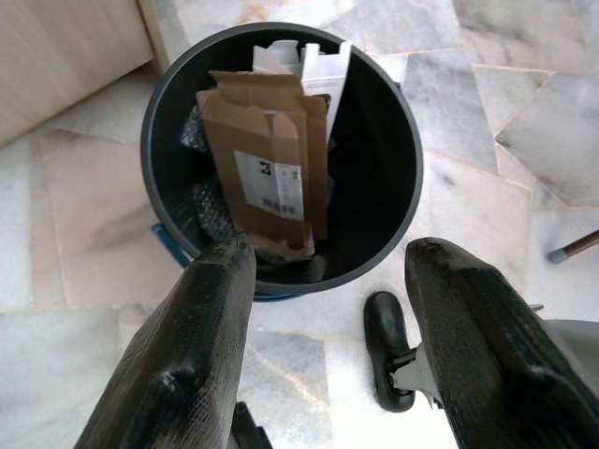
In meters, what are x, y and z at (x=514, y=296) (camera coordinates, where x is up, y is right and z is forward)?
(-0.013, 0.037, 0.066)

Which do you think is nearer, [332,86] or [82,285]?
[332,86]

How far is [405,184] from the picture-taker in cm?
41.8

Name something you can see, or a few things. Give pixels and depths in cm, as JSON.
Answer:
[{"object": "cardboard", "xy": [267, 168], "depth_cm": 45.6}, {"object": "bin", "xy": [403, 178], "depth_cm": 42.3}]

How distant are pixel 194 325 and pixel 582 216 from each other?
911 mm

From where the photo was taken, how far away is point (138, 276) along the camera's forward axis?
599 mm

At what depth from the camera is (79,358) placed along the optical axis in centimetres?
56.5

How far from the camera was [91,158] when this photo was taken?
61.9 centimetres

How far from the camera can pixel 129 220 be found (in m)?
0.612

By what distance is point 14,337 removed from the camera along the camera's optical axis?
1.816 ft

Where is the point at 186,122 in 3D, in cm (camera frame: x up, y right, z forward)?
(11.5, -13.0, 43.1)

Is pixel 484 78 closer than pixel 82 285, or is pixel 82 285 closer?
pixel 82 285

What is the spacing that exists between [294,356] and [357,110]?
1.273 feet

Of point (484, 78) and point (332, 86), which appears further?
point (484, 78)

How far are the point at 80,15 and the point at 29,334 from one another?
0.444m

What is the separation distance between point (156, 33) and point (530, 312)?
592 mm

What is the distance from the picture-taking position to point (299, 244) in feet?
1.859

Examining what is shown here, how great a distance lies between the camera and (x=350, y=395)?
0.614m
